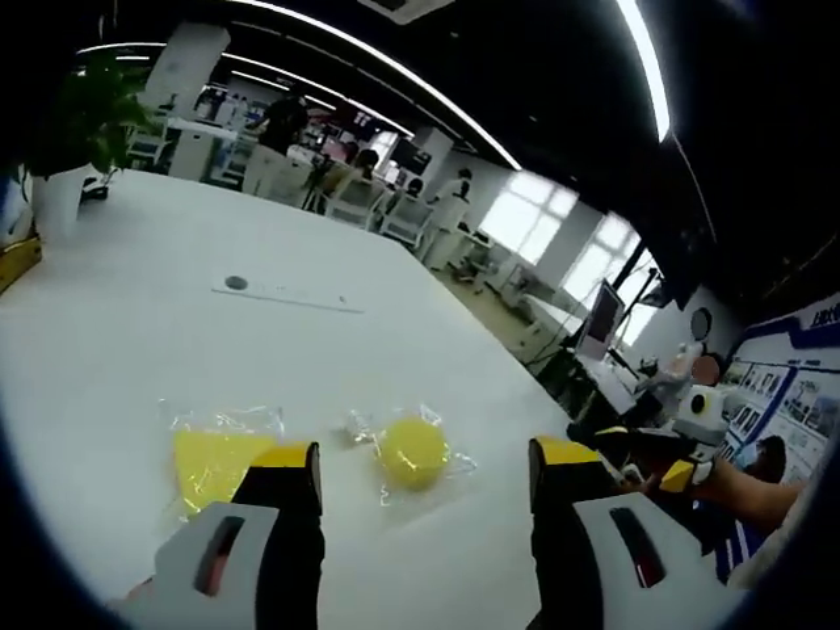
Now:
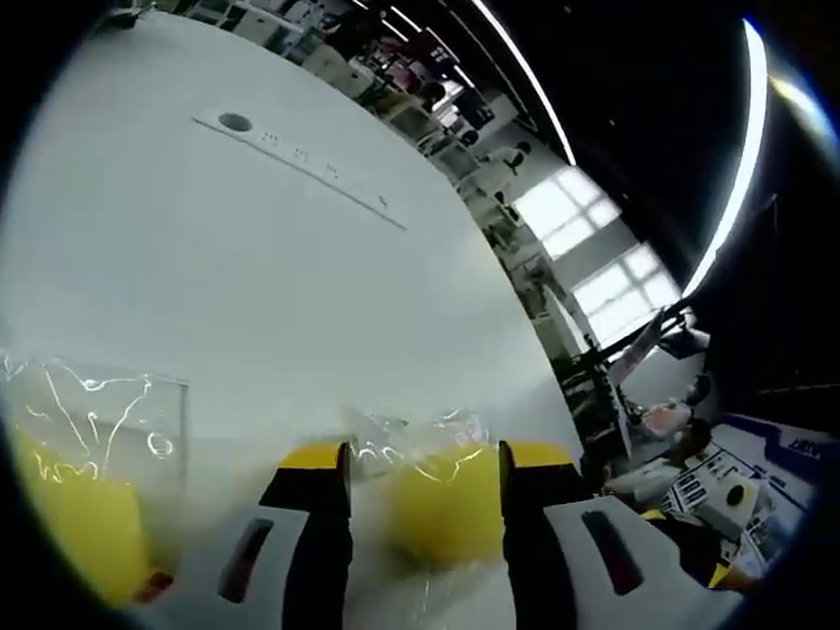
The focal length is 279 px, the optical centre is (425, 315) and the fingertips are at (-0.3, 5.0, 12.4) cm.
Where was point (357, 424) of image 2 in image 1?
[349, 421]
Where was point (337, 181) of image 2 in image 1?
[312, 299]
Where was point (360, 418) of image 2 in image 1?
[350, 417]
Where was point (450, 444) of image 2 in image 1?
[411, 416]
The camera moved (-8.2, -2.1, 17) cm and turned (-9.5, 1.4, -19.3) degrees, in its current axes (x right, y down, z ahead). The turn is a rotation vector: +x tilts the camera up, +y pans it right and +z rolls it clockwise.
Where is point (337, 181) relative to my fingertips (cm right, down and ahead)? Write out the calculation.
Same point in image 1: (312, 299)
Lens distortion: too large to triangulate
Estimated depth ≈ 27.5 cm
Right of the camera ≈ -9.8 cm
Down from the camera ≈ -14.9 cm
From the fingertips = (right, down, depth) - fingertips = (-9.8, -14.9, 27.5) - (-0.3, 5.0, 12.4) = (-9.5, -19.9, 15.1) cm
Between the fingers? no
